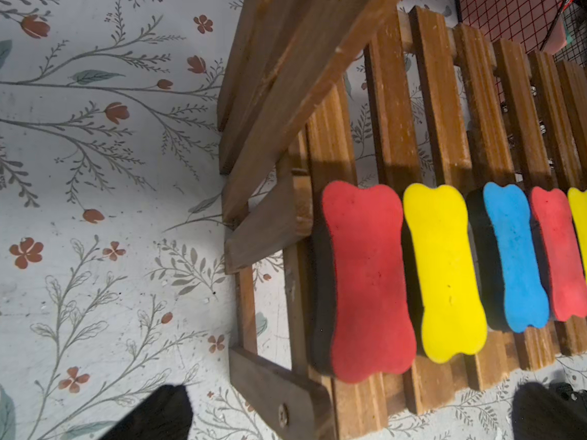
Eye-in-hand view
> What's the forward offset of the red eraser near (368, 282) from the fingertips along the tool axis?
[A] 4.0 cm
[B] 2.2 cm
A
